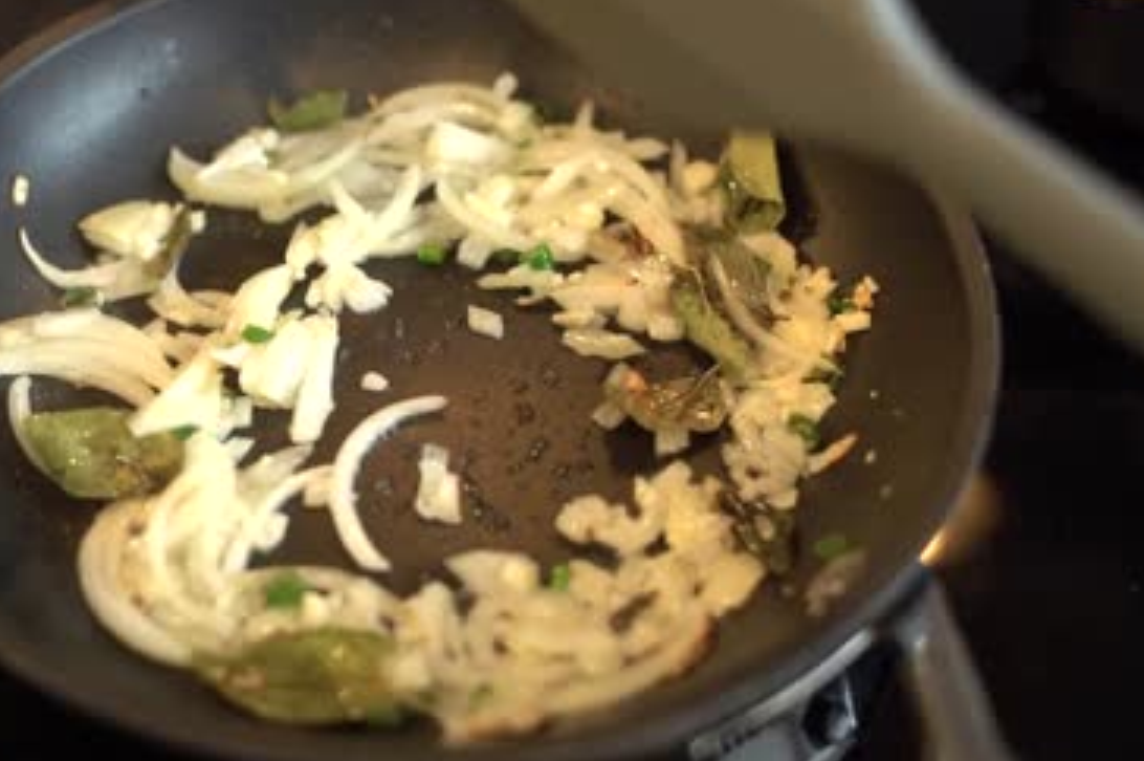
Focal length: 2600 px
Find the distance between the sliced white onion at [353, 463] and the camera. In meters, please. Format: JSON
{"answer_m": 0.55}
